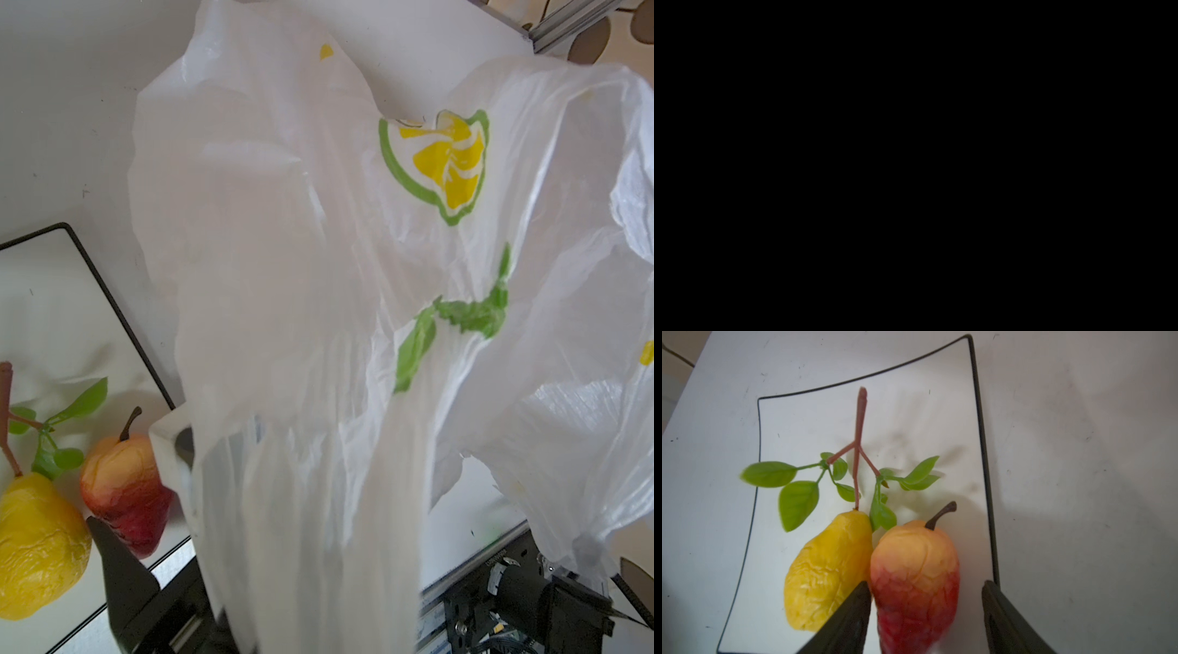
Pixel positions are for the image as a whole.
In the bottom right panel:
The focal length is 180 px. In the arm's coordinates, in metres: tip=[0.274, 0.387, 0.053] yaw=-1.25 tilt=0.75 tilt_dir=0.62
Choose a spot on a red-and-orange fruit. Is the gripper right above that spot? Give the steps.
Red-and-orange fruit: pixel (913, 574)
Where the gripper would land: (923, 591)
Gap right in the picture ≈ -0.001 m
Gap up in the picture ≈ 0.011 m
Picture right, in the arm's axes = (cos(yaw), sin(yaw)) = (cos(-1.25), sin(-1.25)) = (0.315, -0.949)
Picture up, in the arm's axes = (-sin(yaw), cos(yaw)) = (0.949, 0.315)
Move = gap right × picture right + gap up × picture up = -0.001 × (0.315, -0.949) + 0.011 × (0.949, 0.315) = (0.010, 0.004) m
Target = tip + move = (0.274, 0.387) + (0.010, 0.004) = (0.284, 0.391) m
Length of the move = √(0.010² + 0.004²) = 0.011 m
Lined up (within 0.02 m)? 0.011 < 0.02, so yes
